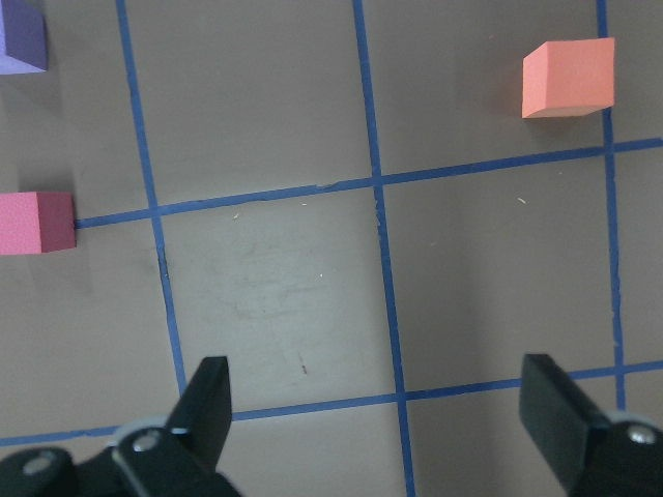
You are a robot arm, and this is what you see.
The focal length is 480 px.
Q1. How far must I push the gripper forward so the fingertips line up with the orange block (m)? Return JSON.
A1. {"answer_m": 0.308}

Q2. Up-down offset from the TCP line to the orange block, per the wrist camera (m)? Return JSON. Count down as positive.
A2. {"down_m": -0.132}

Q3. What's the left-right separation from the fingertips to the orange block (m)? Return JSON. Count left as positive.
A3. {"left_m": -0.184}

